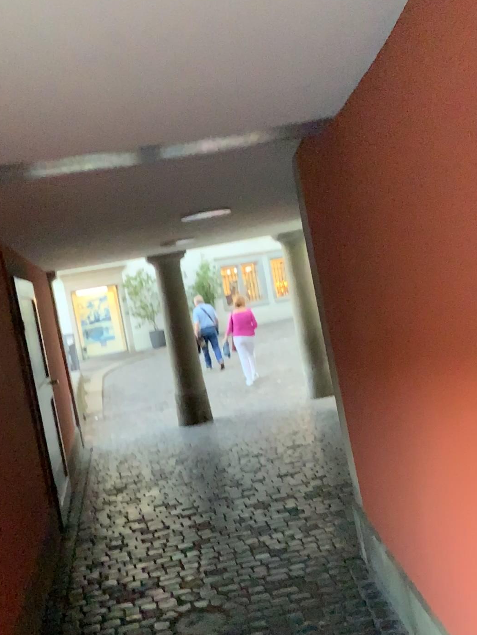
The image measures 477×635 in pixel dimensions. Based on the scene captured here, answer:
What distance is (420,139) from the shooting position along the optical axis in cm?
166

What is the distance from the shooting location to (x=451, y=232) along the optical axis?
1.58 metres

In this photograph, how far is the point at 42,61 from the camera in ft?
4.96

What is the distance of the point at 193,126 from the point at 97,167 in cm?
78

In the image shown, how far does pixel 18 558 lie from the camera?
3.53 meters

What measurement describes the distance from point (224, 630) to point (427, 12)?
8.37 ft

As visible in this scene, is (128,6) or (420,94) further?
(420,94)

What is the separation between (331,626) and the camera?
298 centimetres

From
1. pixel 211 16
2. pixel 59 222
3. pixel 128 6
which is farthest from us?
pixel 59 222

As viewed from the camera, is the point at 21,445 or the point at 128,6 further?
the point at 21,445

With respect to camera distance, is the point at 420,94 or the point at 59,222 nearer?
the point at 420,94

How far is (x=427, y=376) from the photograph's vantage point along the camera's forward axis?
6.46 feet

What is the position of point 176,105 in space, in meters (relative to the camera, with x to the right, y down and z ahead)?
(-0.18, -0.60, 2.09)

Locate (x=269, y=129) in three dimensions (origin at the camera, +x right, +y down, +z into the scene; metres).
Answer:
(0.11, -0.69, 2.73)

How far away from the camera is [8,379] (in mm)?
4183

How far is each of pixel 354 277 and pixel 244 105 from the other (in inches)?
30.1

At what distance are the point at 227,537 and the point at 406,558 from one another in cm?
172

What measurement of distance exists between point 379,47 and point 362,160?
20.0 inches

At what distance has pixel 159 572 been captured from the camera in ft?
12.7

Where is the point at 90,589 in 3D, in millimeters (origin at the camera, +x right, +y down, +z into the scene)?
(-769, 1415, 3747)

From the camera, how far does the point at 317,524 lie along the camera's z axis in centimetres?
427

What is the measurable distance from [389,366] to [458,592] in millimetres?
727

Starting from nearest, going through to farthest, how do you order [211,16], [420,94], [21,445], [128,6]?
[128,6] < [211,16] < [420,94] < [21,445]
